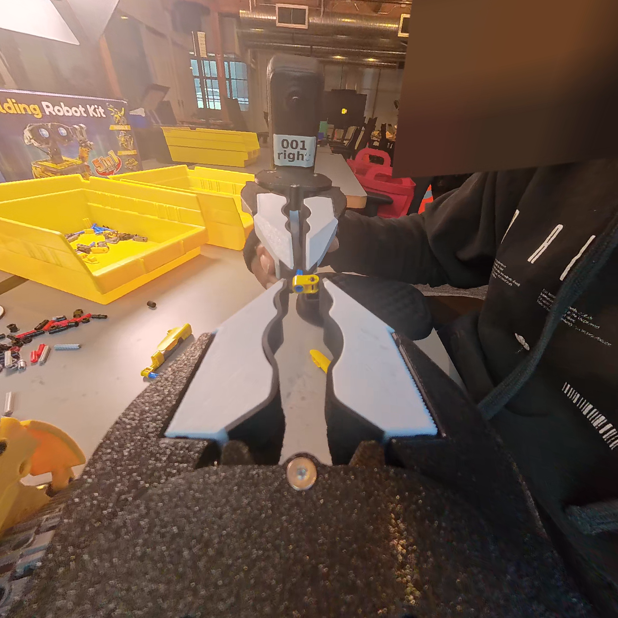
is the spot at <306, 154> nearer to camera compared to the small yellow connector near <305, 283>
No
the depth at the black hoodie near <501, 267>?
Approximately 26.3 centimeters
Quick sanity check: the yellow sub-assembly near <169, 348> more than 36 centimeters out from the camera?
No
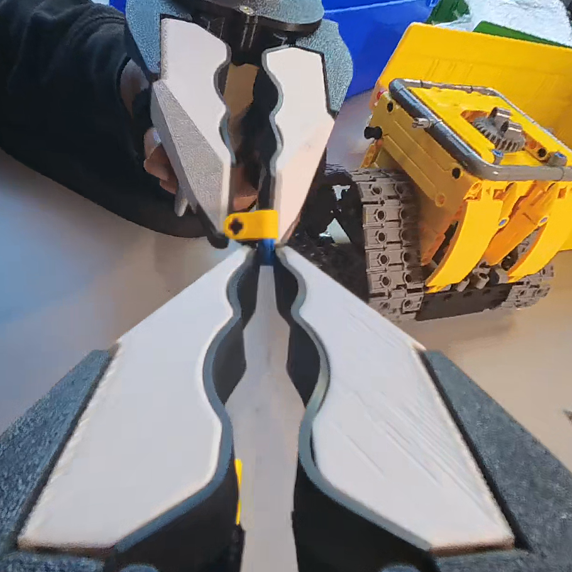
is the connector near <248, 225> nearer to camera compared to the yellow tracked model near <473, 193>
Yes
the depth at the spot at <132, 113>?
Approximately 29.0 centimeters
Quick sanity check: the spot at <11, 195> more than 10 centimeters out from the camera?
Yes
